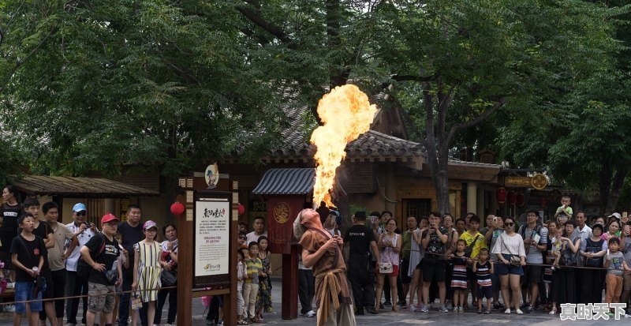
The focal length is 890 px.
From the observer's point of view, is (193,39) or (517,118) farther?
(517,118)

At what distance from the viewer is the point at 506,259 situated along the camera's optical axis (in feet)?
53.7

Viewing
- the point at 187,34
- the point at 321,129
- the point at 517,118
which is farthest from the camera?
the point at 517,118

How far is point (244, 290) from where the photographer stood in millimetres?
14820

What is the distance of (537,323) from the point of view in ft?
48.9

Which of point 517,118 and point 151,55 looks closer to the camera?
point 151,55

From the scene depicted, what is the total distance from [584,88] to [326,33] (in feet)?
29.5

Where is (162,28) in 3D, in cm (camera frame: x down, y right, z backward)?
(-235, -269, -1553)

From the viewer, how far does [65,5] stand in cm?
1586

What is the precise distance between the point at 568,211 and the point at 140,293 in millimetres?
10092

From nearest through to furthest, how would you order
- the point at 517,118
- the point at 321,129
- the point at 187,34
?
the point at 321,129 → the point at 187,34 → the point at 517,118

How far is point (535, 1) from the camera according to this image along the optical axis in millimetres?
18703

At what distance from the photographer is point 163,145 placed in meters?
17.1

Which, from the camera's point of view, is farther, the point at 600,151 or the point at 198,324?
the point at 600,151

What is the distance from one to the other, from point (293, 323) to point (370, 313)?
1.96 metres

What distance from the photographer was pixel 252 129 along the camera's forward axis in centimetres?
1814

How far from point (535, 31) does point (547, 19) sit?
0.36 metres

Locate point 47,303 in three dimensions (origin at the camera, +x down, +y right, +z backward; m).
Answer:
(2.00, -3.81, -12.59)

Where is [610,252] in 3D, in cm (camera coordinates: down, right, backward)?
(164, 543, -1633)

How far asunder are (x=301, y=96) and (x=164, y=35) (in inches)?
116

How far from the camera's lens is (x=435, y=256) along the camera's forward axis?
1659cm

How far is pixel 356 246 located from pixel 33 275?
19.5 ft

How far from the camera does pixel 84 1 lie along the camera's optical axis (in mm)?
16453
